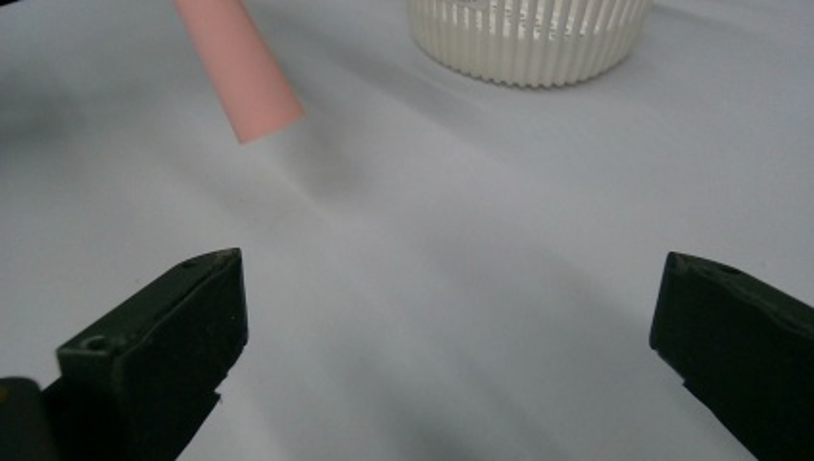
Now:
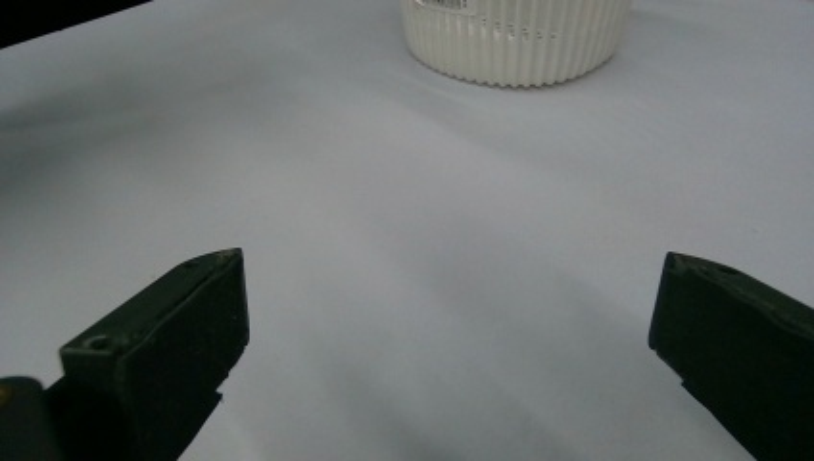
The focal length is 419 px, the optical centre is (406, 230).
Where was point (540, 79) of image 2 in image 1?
[549, 79]
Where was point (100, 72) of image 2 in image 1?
[94, 48]
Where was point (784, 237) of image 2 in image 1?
[794, 268]
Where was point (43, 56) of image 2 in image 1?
[35, 27]
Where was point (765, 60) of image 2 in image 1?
[790, 65]
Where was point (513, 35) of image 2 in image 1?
[524, 31]
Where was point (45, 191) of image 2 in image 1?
[35, 179]
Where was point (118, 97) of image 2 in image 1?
[111, 77]
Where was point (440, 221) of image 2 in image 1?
[438, 233]
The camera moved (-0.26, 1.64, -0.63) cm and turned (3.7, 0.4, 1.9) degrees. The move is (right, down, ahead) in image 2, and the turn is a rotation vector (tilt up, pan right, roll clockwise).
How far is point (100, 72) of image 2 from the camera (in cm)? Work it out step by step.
Same point in image 1: (94, 48)
Lens distortion: small
Corrected for the turn = (94, 48) rotated by (-3.7, -0.4, -1.9) degrees = (92, 89)
Disparity in y = 89 − 72 = 17 px
Pixels from centre = 89 − 230 = -141 px
Depth = (focal length × move down − pixels from centre × move ahead) ÷ disparity = (419 × 1.64 − (-141) × (-0.63)) ÷ 17 = (687.16 − 88.83) ÷ 17 = 598.33 ÷ 17 = 35.2 cm
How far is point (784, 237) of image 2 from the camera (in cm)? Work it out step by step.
Same point in image 1: (794, 268)
Lens distortion: small
Corrected for the turn = (794, 268) rotated by (-3.7, -0.4, -1.9) degrees = (793, 282)
Disparity in y = 282 − 237 = 45 px
Pixels from centre = 282 − 230 = 52 px
Depth = (focal length × move down − pixels from centre × move ahead) ÷ disparity = (419 × 1.64 − 52 × (-0.63)) ÷ 45 = (687.16 − (-32.76)) ÷ 45 = 719.92 ÷ 45 = 16.0 cm
